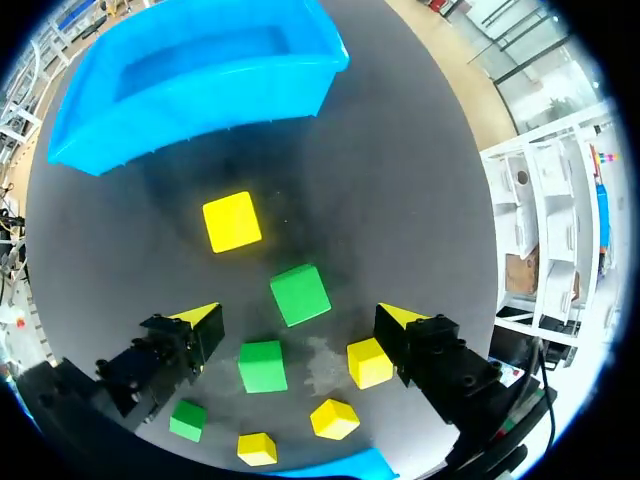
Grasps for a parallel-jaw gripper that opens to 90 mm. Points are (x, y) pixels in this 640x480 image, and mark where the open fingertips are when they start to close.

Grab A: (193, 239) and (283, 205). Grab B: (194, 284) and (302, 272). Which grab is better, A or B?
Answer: A

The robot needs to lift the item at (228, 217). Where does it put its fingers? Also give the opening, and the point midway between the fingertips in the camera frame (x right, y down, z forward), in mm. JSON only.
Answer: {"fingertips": [[202, 235], [274, 213]], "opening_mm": 53, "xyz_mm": [-47, -6, 138]}

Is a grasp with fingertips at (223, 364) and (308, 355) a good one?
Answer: Yes

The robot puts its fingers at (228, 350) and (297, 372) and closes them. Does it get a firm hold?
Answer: Yes

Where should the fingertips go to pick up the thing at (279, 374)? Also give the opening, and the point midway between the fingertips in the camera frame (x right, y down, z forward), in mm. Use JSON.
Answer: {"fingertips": [[231, 362], [298, 357]], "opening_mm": 52, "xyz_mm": [-32, 96, 136]}

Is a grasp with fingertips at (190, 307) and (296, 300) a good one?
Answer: No

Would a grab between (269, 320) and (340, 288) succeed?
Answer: Yes

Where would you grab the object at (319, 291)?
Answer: [[263, 302], [332, 276]]

